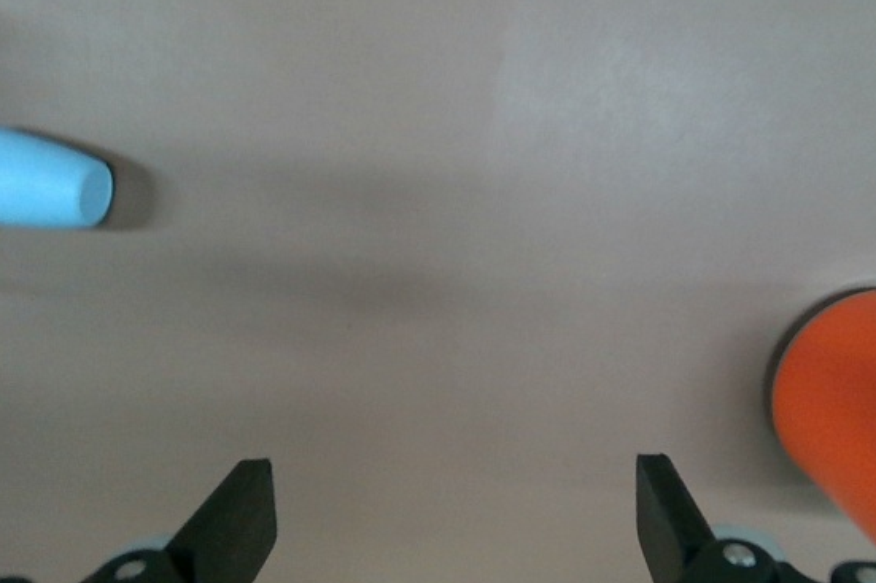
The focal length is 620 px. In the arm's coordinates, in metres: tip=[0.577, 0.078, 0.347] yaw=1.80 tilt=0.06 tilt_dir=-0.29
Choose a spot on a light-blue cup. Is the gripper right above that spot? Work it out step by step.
Light-blue cup: pixel (42, 183)
Spot straight below the gripper: (491, 244)
Gap right in the picture: about -0.321 m
Gap up in the picture: about 0.058 m
Picture right, in the arm's axes = (cos(yaw), sin(yaw)) = (cos(1.80), sin(1.80)) = (-0.227, 0.974)
Picture up, in the arm's axes = (-sin(yaw), cos(yaw)) = (-0.974, -0.227)
Move = gap right * picture right + gap up * picture up = -0.321 * (-0.227, 0.974) + 0.058 * (-0.974, -0.227) = (0.016, -0.326) m
New position = tip + move = (0.577, 0.078) + (0.016, -0.326) = (0.593, -0.248) m
Length of the move = sqrt(0.016^2 + (-0.326)^2) = 0.326 m
Lined up (within 0.02 m)? 0.326 >= 0.02, so no
